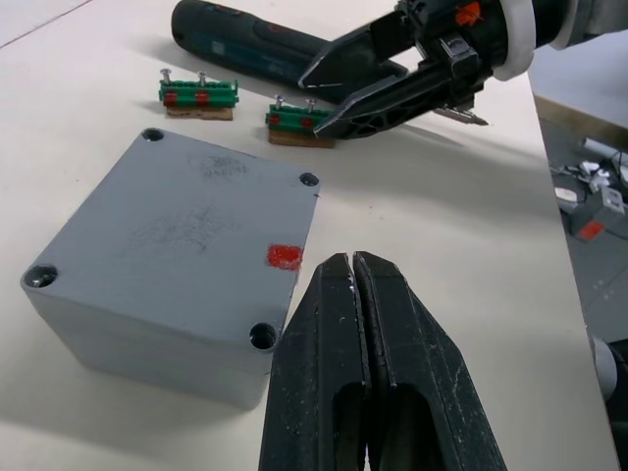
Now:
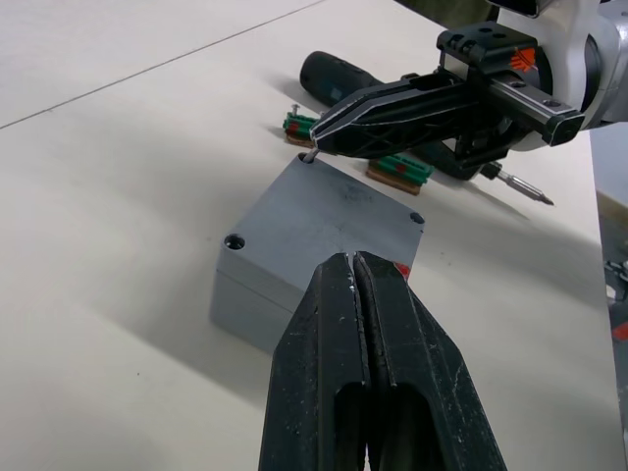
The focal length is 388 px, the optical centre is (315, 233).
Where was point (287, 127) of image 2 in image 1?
[163, 98]
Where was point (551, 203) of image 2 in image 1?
[486, 123]
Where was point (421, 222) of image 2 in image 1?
[315, 183]
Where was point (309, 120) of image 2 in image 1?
[188, 84]
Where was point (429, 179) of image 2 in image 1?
hidden
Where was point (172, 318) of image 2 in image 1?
[27, 377]
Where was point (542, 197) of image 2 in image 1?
[474, 119]
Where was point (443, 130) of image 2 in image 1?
moved
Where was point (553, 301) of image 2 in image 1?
[501, 232]
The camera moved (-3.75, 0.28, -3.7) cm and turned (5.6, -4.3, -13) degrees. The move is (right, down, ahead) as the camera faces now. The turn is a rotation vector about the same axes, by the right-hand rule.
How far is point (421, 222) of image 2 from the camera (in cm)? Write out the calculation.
In image 1: (315, 183)
Lens distortion: small
Without the rotation = (315, 183) rotated by (-5.6, 4.3, 13) degrees = (351, 225)
Parallax in x = 351 − 421 = -70 px
Pixels from centre = 351 − 315 = 36 px
Depth = (focal length × move right − pixels from centre × move ahead) ÷ parallax = (388 × (-3.75) − 36 × (-3.7)) ÷ (-70) = (-1455 − (-133.2)) ÷ (-70) = -1321.8 ÷ (-70) = 18.9 cm
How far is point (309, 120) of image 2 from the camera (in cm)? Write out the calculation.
In image 1: (188, 84)
Lens distortion: small
Without the rotation = (188, 84) rotated by (-5.6, 4.3, 13) degrees = (253, 108)
Parallax in x = 253 − 309 = -56 px
Pixels from centre = 253 − 315 = -62 px
Depth = (focal length × move right − pixels from centre × move ahead) ÷ parallax = (388 × (-3.75) − (-62) × (-3.7)) ÷ (-56) = (-1455 − 229.4) ÷ (-56) = -1684.4 ÷ (-56) = 30.1 cm
